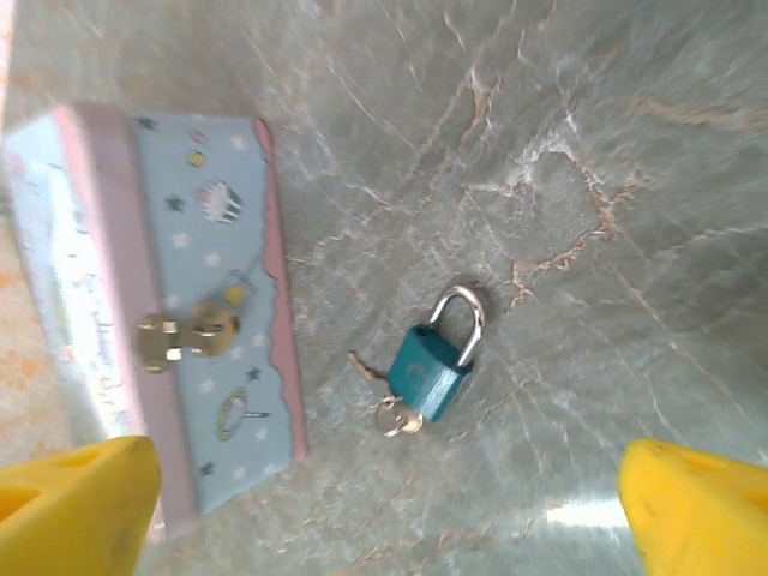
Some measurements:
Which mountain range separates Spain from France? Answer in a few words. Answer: The Pyrenees
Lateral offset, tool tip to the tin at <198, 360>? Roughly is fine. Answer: Left 77mm.
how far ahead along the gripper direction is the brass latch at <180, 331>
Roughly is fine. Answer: About 85mm.
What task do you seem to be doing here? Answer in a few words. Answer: Possibly locking or unlocking a box
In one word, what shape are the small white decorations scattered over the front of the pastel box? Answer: Stars
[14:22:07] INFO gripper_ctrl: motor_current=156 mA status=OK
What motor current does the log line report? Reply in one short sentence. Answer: The motor current is 156 mA.
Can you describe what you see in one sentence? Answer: A small decorated box with a metal latch lies next to a padlock with keys on a grey-green marbled surface, with yellow gripper fingers at the bottom corners.
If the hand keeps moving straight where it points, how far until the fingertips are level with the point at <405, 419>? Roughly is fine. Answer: About 73mm.
